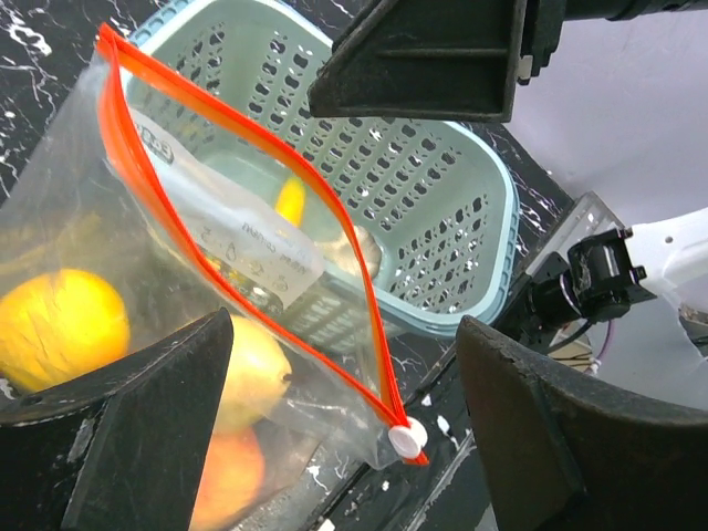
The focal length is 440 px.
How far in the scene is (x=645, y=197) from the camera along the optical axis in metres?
0.679

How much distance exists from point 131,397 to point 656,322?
79.1 cm

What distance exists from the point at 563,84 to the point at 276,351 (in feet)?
2.130

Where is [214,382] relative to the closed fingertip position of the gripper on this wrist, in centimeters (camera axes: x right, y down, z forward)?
(-3.8, 1.6, -1.8)

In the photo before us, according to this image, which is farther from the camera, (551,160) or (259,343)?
(551,160)

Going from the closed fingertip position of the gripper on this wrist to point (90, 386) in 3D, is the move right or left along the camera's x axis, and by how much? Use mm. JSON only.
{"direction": "left", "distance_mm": 48}

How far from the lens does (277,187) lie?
466 mm

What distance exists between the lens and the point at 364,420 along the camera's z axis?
8.52 inches

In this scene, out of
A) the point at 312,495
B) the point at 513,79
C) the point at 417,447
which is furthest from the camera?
the point at 312,495

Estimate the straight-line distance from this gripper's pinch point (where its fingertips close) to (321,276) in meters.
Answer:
0.115

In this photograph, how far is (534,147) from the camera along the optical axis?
716mm

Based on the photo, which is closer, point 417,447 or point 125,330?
point 417,447

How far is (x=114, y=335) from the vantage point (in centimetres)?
27.7

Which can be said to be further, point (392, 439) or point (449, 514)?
point (449, 514)

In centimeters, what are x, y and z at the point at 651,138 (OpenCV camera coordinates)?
(45.1, -19.2, 63.3)

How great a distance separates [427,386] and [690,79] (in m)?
0.542

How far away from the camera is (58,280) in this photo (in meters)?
0.263

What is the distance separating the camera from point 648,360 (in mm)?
625

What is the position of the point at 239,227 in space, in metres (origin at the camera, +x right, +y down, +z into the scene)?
(-0.061, -0.024, 0.250)

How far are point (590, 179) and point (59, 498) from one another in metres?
0.816

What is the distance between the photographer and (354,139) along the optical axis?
0.410 meters

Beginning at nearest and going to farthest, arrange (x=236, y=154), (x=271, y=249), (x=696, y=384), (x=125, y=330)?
(x=271, y=249) → (x=125, y=330) → (x=236, y=154) → (x=696, y=384)

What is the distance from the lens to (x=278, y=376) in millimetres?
253

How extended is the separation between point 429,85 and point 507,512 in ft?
0.472

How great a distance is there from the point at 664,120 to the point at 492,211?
0.451 m

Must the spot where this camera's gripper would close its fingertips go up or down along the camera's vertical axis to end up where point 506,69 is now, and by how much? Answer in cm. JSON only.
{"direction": "up", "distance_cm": 9.1}

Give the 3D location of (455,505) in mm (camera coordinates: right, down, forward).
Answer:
(105, 227, 412)
